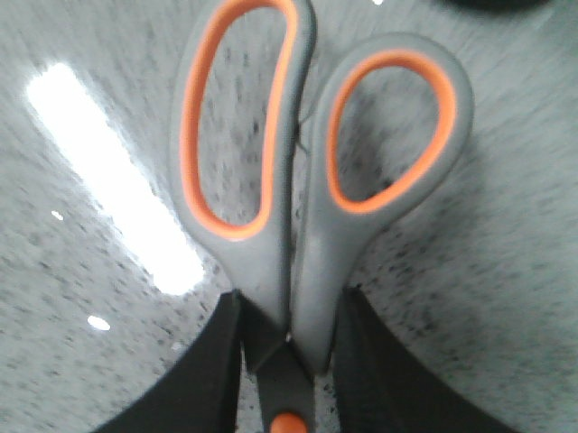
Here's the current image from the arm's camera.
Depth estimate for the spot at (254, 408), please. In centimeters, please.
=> around 16.9 cm
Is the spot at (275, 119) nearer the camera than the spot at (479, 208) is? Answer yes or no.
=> yes
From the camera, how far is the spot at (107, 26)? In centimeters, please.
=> around 16.8 cm
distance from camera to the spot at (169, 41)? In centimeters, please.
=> around 16.8 cm
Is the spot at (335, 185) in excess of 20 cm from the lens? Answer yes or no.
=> no
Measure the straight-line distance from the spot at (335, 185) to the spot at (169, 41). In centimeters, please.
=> around 10.2 cm
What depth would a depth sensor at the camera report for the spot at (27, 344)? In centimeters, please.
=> around 16.8 cm
